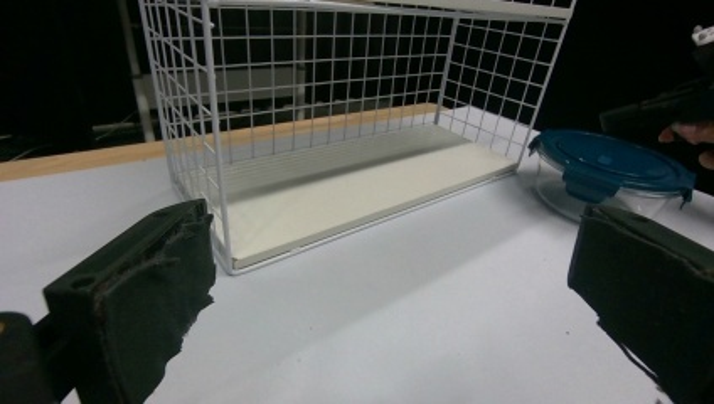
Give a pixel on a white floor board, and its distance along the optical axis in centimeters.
(362, 189), 39 cm

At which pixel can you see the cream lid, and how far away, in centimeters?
no cream lid in view

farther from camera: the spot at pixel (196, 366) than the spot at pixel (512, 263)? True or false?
false

